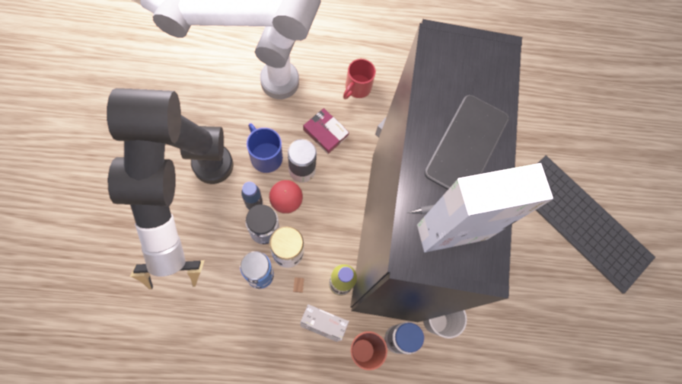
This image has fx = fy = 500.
The segment joining pixel (83, 10) and the box at (483, 206) has a length of 1288 mm.
The distance separating the bottle at (251, 195) and pixel (215, 297) is roughly 248 mm.
Along the camera's viewing axis, the box at (483, 206) is 478 mm out.
The bottle at (251, 195) lies at roughly 1108 mm from the camera.
Measured in 3D, the distance from pixel (43, 313) to pixel (613, 231) is 1341 mm.
From the camera's viewpoint, the closer of pixel (16, 94) and pixel (337, 286) is pixel (337, 286).
The z-distance from the camera to pixel (83, 10) is 1337 mm.
From the viewpoint of this photo, pixel (613, 231) is 1236 mm away.
